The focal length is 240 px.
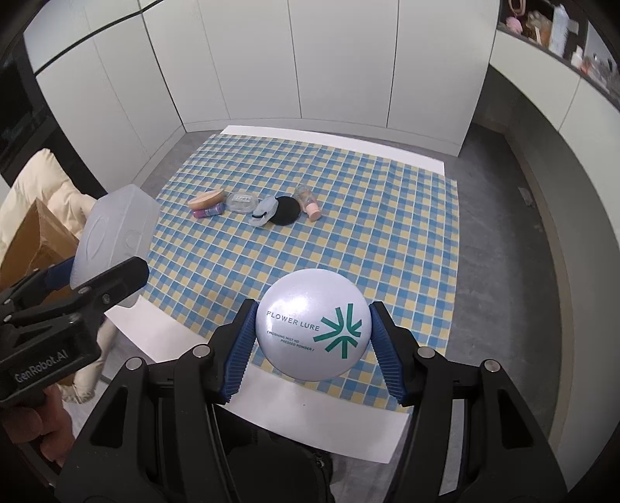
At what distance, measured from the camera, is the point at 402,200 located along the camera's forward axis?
387 millimetres

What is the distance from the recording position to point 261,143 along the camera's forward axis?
0.498 metres

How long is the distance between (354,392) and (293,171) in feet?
1.257

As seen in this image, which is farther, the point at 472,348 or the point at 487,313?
the point at 487,313

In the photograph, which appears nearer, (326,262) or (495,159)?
(326,262)

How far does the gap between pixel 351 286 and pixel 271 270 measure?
236 millimetres

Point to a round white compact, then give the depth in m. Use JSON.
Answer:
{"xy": [312, 329], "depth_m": 0.103}

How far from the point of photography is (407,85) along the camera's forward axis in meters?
0.875

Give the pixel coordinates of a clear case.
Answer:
[242, 202]

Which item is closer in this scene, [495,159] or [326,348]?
[326,348]

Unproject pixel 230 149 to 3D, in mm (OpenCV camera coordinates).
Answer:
(-186, -220, 500)

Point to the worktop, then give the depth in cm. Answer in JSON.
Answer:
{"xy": [310, 422], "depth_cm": 22.8}

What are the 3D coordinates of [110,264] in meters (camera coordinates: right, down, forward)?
(-0.116, 0.012, 0.101)

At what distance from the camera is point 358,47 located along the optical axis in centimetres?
77.5

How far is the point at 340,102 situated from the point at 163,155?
46.47 inches

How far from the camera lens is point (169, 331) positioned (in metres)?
0.294

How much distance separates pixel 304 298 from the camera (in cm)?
10.9

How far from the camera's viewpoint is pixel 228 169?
461 mm

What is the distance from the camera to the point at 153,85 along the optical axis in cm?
98.8

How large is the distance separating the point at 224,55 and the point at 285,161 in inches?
40.61

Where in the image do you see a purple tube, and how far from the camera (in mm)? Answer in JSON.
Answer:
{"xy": [209, 211], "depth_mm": 384}

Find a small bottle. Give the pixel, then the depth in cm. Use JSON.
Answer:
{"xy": [308, 201], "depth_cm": 37.3}
